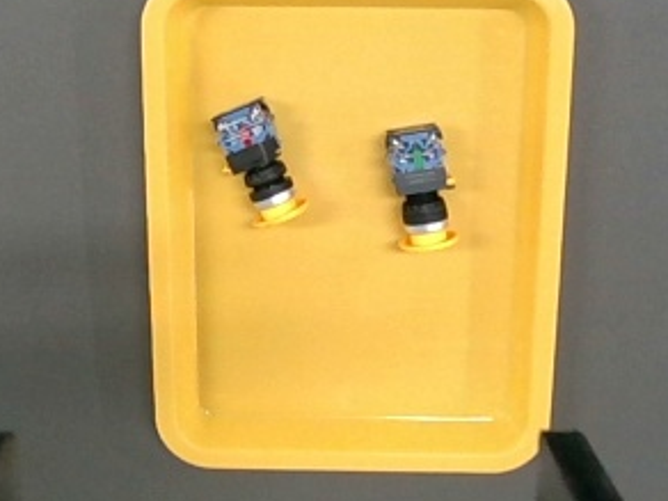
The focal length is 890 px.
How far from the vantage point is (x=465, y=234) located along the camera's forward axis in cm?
59.7

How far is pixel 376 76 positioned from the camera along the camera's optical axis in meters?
0.565

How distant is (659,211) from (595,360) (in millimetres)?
112

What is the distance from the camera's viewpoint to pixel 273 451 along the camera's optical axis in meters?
0.627

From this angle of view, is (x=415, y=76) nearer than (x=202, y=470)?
Yes

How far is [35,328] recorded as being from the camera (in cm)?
62.3

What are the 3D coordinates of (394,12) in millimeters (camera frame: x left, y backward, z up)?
(-39, -553, 152)

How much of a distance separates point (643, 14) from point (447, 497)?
0.362m

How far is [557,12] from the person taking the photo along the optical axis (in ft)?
1.730

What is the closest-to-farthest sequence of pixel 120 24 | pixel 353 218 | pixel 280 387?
pixel 120 24
pixel 353 218
pixel 280 387

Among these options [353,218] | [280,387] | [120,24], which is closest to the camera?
[120,24]

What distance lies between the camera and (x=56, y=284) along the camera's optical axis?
2.010ft

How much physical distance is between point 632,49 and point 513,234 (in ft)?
0.468

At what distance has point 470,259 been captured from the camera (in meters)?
0.603

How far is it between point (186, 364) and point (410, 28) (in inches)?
10.66

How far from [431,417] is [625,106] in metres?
0.252

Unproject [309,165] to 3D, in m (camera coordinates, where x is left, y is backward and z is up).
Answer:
(0.016, -0.584, 0.057)

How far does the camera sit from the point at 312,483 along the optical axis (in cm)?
65.7

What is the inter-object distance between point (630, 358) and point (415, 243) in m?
0.179

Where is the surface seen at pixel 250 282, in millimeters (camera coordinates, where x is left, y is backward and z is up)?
(57, -609, -21)

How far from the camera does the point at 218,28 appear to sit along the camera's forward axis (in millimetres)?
556

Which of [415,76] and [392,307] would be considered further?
[392,307]

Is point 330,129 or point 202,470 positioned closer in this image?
point 330,129
